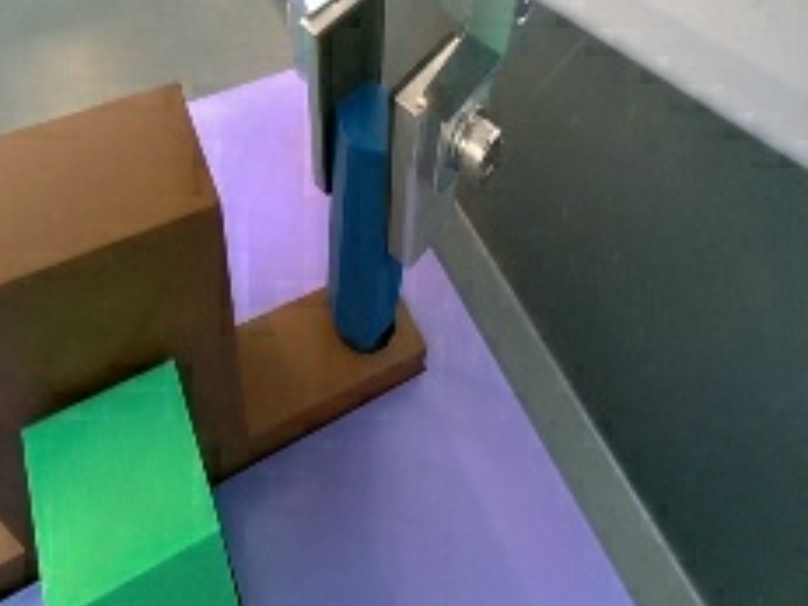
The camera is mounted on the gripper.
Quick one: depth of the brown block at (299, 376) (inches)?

6.6

